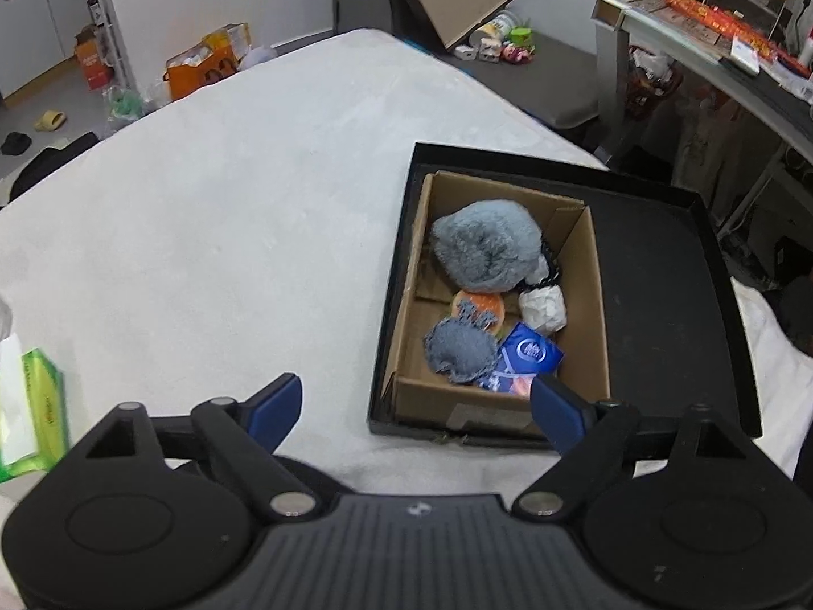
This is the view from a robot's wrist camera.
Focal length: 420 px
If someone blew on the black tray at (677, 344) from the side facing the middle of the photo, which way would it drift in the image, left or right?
right
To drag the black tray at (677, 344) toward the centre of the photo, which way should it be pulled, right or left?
left
